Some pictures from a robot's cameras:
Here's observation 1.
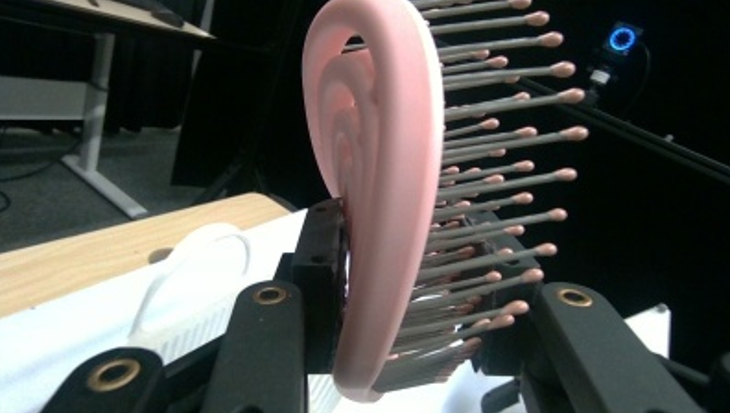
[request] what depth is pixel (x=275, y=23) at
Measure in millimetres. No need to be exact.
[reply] 1434 mm.
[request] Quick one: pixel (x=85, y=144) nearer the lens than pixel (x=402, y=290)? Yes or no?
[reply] No.
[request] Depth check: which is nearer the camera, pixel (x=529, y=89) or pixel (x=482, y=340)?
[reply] Pixel (x=482, y=340).
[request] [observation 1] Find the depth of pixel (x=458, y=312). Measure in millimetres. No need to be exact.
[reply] 82 mm.
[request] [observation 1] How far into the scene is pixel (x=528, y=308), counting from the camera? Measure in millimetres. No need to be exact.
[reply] 76 mm.
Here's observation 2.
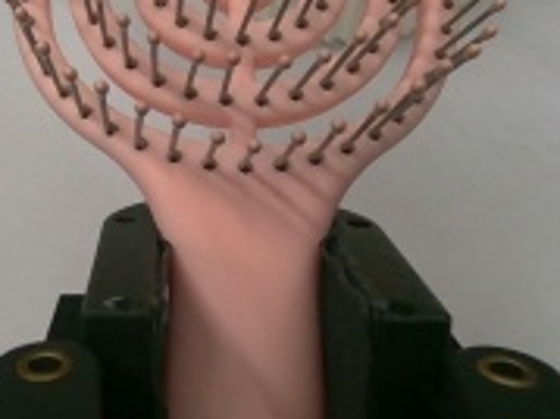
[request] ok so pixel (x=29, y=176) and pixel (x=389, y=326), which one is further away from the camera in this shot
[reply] Pixel (x=29, y=176).
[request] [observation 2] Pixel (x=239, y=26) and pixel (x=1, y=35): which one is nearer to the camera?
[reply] Pixel (x=239, y=26).
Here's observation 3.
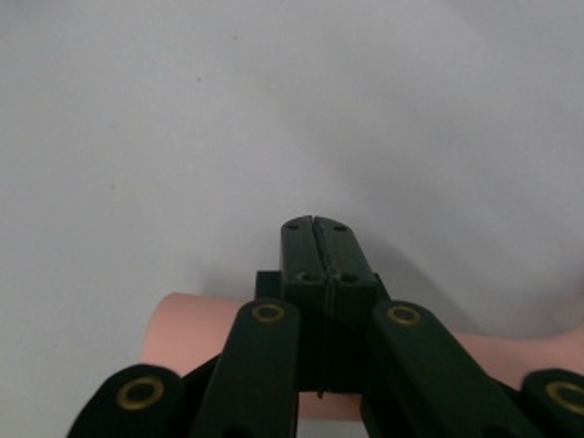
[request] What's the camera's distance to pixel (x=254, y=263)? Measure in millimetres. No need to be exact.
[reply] 127 mm.
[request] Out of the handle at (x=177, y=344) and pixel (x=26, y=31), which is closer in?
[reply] The handle at (x=177, y=344).
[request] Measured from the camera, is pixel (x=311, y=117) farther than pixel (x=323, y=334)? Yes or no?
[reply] Yes.
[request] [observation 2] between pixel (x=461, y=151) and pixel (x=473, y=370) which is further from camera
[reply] Pixel (x=461, y=151).
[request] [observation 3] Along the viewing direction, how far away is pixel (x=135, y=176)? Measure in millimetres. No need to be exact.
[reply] 141 mm.
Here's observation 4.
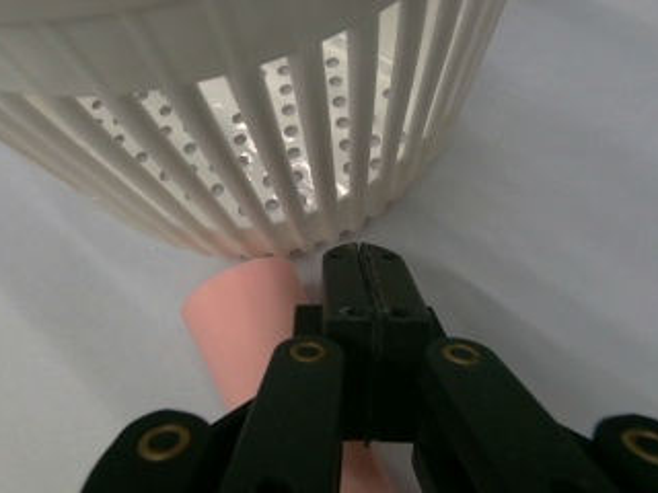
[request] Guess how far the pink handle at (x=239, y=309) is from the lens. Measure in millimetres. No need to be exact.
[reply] 89 mm.
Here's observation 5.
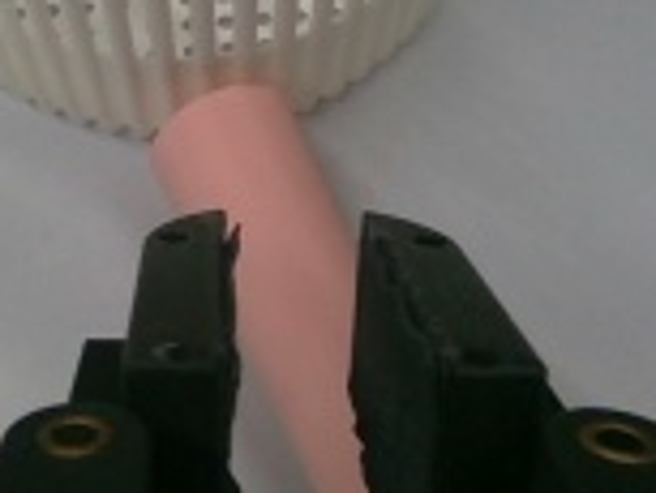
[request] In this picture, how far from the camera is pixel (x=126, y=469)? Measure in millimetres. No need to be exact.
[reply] 66 mm.
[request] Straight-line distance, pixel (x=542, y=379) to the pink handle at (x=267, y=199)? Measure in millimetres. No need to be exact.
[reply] 99 mm.
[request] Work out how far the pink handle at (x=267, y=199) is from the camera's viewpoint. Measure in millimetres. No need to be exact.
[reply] 168 mm.
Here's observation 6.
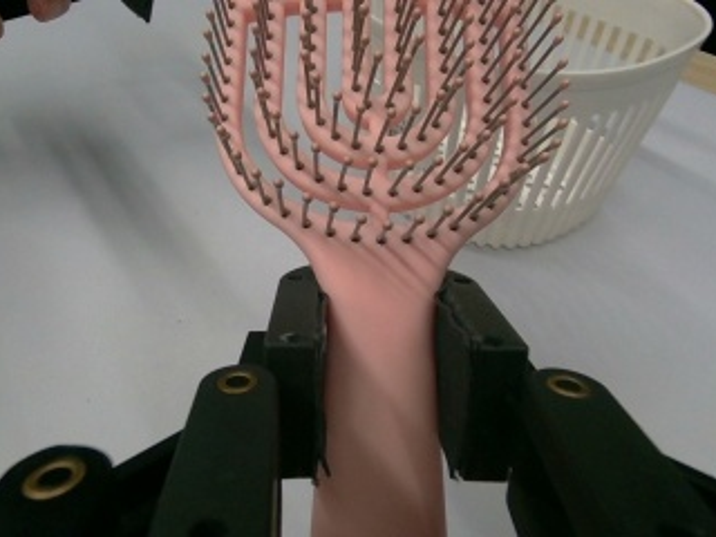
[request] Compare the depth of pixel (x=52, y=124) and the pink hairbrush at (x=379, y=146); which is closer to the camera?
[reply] The pink hairbrush at (x=379, y=146).
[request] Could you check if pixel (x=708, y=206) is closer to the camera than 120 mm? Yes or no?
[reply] No.
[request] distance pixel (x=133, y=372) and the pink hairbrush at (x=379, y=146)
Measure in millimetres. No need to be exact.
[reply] 179 mm.
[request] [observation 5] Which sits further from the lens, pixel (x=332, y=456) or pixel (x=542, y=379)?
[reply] Pixel (x=332, y=456).
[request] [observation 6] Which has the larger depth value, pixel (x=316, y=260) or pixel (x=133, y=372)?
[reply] Pixel (x=133, y=372).
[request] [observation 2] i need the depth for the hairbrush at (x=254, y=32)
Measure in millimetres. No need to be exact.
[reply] 83 mm.
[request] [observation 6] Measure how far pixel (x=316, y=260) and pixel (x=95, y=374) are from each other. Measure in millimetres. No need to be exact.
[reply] 172 mm.
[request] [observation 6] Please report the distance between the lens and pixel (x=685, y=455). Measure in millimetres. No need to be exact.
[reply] 188 mm.
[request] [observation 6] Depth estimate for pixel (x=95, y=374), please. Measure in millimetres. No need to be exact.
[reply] 211 mm.
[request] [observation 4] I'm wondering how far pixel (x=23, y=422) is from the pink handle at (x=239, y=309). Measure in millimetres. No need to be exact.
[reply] 87 mm.
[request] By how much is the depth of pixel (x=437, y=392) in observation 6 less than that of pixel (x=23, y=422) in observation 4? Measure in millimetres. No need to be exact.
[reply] 37 mm.
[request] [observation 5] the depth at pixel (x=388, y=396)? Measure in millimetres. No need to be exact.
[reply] 87 mm.
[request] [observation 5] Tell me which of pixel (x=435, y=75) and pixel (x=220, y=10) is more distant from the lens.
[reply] Pixel (x=435, y=75).
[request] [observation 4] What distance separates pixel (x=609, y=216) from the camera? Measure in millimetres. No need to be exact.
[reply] 128 mm.
